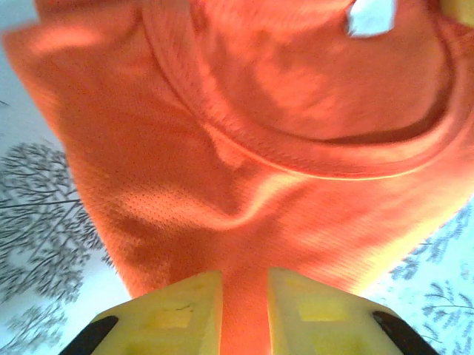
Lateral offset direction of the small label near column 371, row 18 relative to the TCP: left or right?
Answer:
right
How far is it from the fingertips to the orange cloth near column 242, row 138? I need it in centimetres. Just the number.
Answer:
5
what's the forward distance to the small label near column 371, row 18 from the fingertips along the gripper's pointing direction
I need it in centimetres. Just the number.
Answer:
8
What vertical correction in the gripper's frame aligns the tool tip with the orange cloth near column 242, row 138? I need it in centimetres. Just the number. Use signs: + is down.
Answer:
-4
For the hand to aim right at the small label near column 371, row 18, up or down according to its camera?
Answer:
up
